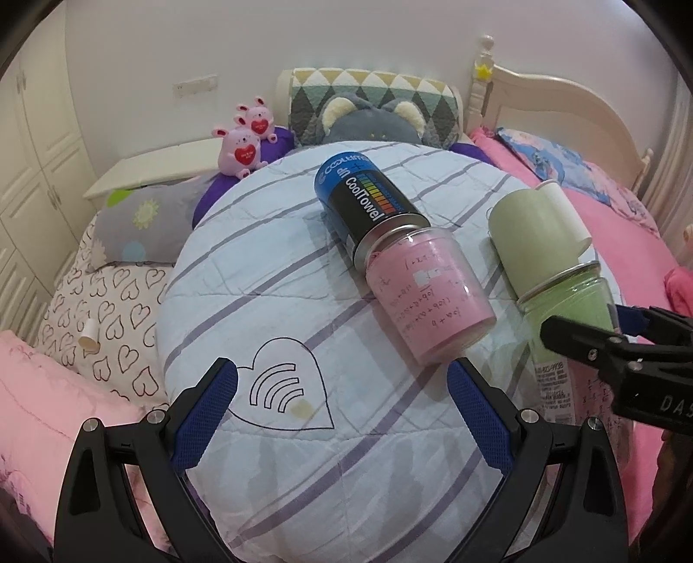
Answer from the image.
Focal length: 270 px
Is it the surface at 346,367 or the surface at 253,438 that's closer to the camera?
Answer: It's the surface at 253,438.
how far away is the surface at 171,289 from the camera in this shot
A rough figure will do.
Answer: It's 0.20 meters away.
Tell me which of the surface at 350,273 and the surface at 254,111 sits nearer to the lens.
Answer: That would be the surface at 350,273.
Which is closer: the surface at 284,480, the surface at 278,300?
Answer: Should be the surface at 284,480.
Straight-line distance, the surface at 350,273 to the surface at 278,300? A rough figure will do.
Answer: approx 0.06 meters
